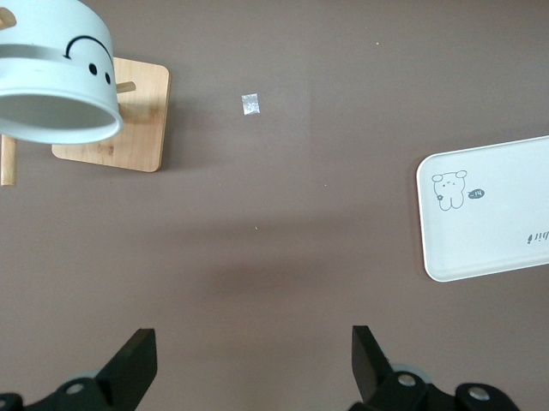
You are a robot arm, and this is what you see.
**Question:** Which of the two, the white cup or the bear drawing, is further from the camera?
**Answer:** The bear drawing, by depth.

**Question:** need width of the bear drawing
Use centimetres.
**Answer:** Probably around 4.8 cm.

